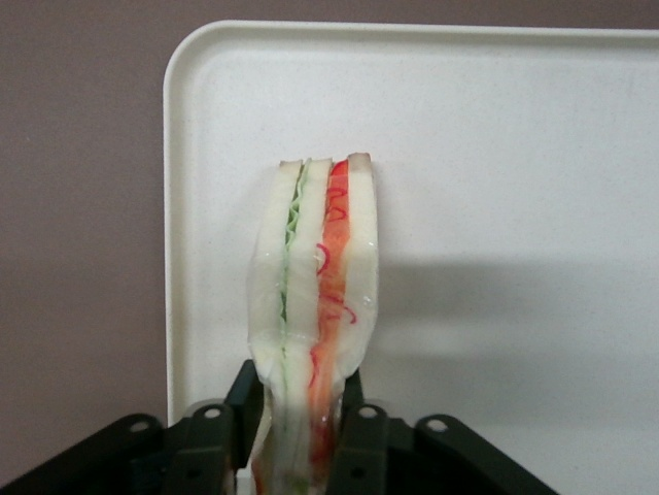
Question: State the lateral offset of the sandwich at (x=316, y=267) with respect to the gripper tips.
Answer: Right: 0.7 centimeters.

Question: The tray at (x=493, y=143) — how far ahead of the fingertips along the approach axis?
Answer: About 5.9 centimeters.

Question: the move, not forward, that aims the claw at the tray at (x=493, y=143)?
Answer: Right: 9.6 centimeters; up: 10.0 centimeters.

